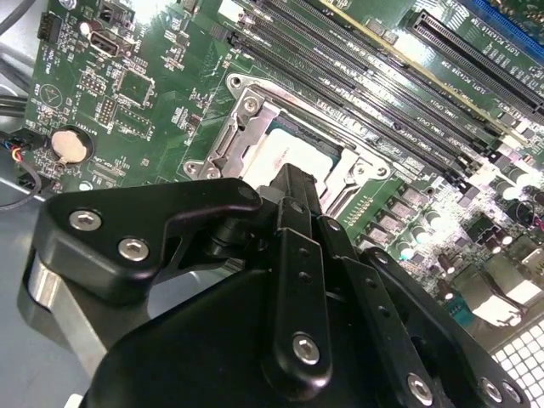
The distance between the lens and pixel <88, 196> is 7.7 centimeters.
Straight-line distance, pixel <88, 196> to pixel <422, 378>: 8.3 centimeters.
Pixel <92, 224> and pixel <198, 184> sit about 3.7 centimeters from each other.
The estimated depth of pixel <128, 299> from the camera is 7.0 centimeters.
